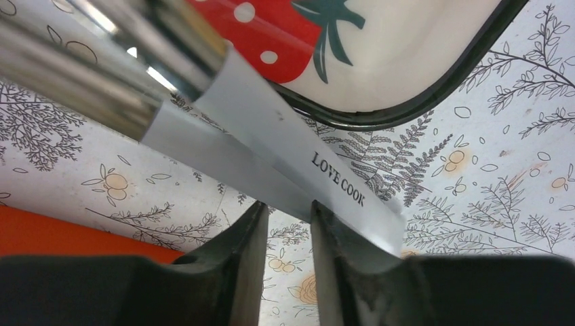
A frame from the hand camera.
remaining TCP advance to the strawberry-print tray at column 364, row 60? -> The strawberry-print tray at column 364, row 60 is 2.9 cm ahead.
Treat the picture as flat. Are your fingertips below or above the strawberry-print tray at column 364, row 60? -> The fingertips appear below the strawberry-print tray at column 364, row 60 in the picture.
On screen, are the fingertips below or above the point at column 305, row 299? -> In the camera image, the fingertips are above the point at column 305, row 299.
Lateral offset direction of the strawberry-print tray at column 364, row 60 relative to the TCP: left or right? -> I'd say right.
